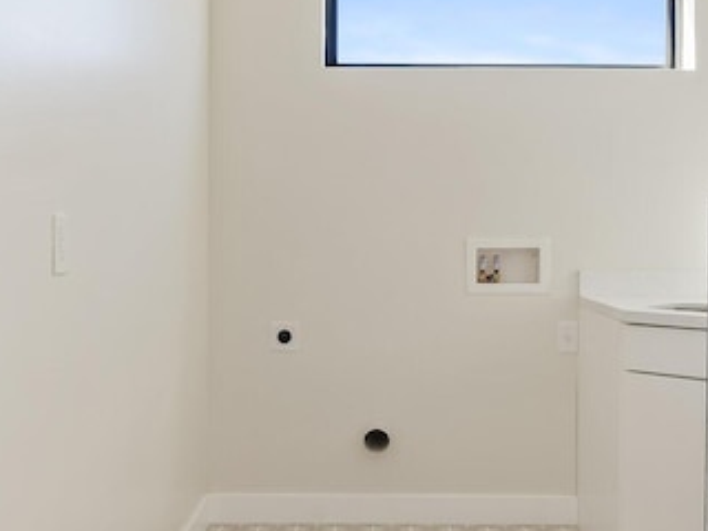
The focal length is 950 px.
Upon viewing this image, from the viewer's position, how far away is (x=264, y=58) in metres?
3.46

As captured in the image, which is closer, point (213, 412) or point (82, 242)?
point (82, 242)

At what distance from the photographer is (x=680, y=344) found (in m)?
2.75

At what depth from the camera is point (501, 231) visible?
347 centimetres

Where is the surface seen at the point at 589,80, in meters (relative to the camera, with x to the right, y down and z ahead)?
(0.87, -0.68, 3.44)

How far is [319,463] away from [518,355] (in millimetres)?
837

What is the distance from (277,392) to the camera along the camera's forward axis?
3.52 metres

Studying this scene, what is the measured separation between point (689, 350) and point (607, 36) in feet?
4.63

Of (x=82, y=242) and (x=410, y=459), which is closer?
(x=82, y=242)

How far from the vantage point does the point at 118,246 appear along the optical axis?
2274mm

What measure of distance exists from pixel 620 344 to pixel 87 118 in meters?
1.74

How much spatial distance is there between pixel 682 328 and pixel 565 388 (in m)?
0.83

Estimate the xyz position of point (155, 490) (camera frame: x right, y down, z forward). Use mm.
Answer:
(-555, 629, 2704)

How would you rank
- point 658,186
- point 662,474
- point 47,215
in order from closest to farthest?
point 47,215 → point 662,474 → point 658,186

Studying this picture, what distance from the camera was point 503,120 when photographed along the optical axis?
3460mm

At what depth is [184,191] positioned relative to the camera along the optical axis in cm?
307

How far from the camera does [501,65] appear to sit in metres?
3.51

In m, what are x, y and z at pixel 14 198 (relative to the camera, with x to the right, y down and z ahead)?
(-0.56, -0.11, 1.58)

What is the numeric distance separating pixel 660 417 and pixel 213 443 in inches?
63.7

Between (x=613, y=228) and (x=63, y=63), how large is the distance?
7.31 ft

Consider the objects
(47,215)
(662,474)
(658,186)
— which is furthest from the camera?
(658,186)

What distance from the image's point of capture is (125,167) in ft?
7.61
